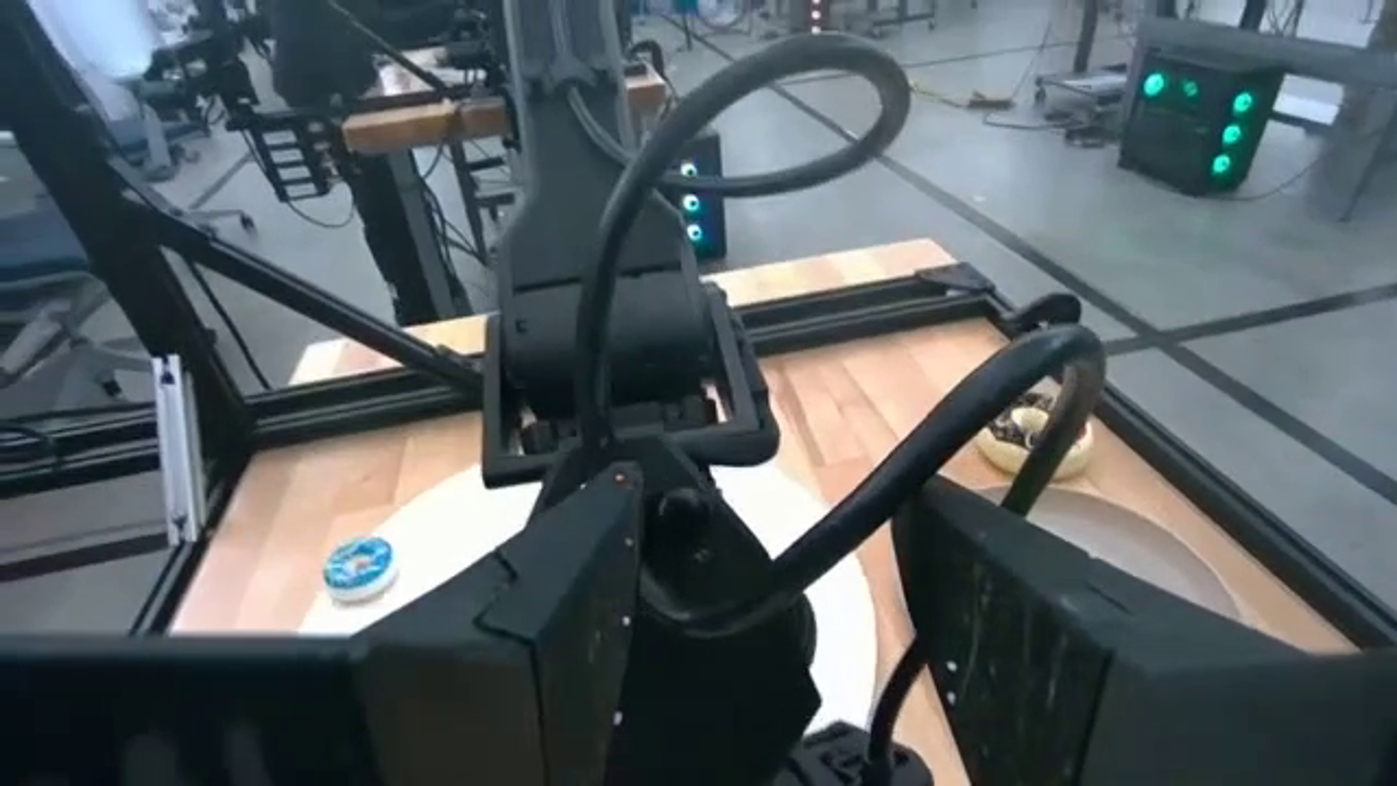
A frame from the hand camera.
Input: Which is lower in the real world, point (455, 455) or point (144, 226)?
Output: Point (455, 455).
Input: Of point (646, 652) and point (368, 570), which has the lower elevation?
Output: Point (368, 570).
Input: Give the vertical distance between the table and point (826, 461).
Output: 0 mm.
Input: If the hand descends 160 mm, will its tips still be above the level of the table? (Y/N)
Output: Y.
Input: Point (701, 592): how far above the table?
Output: 268 mm.
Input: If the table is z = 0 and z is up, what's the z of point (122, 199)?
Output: 234 mm.
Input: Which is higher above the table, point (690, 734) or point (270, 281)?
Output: Point (690, 734).
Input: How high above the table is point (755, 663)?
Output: 256 mm.
